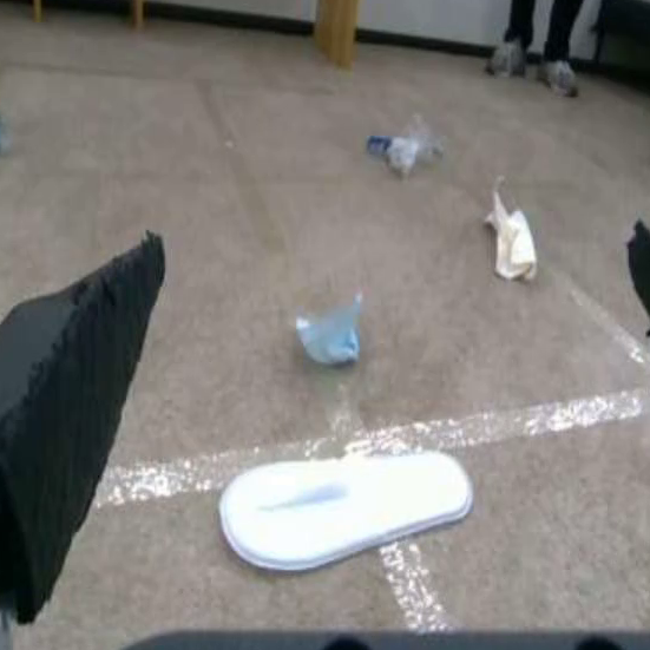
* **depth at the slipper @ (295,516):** 57.1cm
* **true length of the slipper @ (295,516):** 26.7cm
